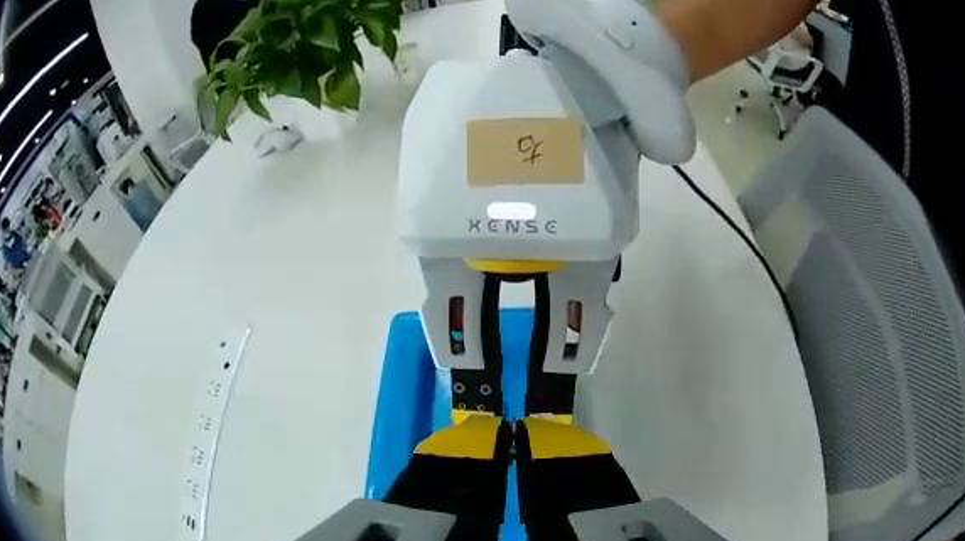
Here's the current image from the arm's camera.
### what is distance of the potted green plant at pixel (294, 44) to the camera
Around 367 millimetres

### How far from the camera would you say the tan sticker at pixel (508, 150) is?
Around 74 millimetres

